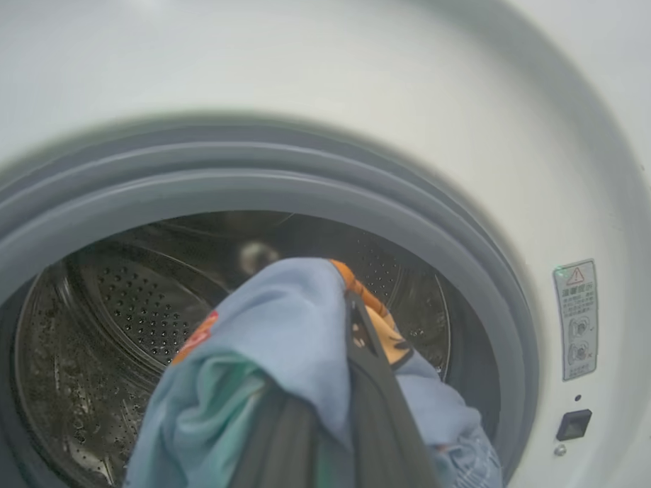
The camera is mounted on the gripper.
(1) Looking at this photo, is the point at (372, 170) farther from the camera than the point at (163, 66)?
Solution: Yep
(2) Looking at this photo, is the point at (118, 67) farther from the camera than the point at (579, 439)?
Solution: Nope
(3) Looking at this photo, is the point at (589, 435) farther from the camera than the point at (557, 86)?
Solution: Yep
(4) the depth at the point at (313, 98)? In inches, please. Reply in plain English.
Solution: The scene depth at the point at (313, 98) is 4.5 inches.
(5) Measure how far the point at (557, 86) and the point at (313, 98) are from each other. In inches, please. Reply in plain English.
Solution: The vector from the point at (557, 86) to the point at (313, 98) has a length of 3.7 inches.
